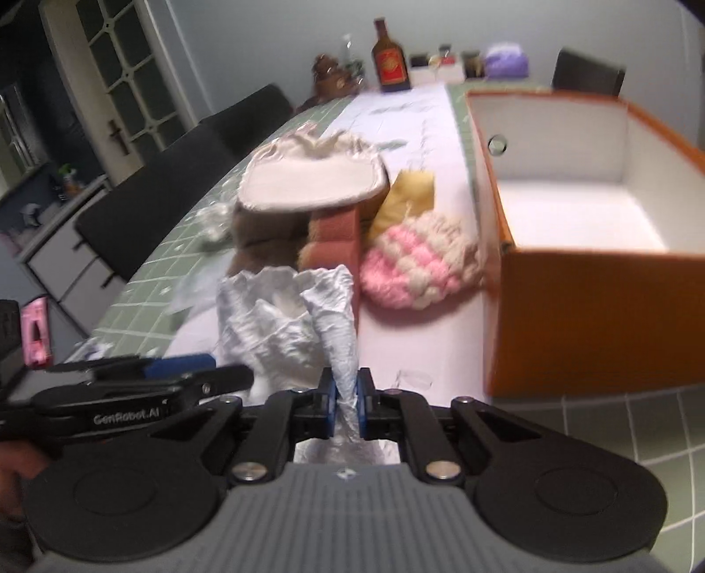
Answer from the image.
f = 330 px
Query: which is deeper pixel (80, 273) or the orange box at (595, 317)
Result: Pixel (80, 273)
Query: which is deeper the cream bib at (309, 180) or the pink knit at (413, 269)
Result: The cream bib
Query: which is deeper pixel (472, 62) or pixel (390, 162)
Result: Pixel (472, 62)
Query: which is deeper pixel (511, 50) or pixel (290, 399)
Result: Pixel (511, 50)
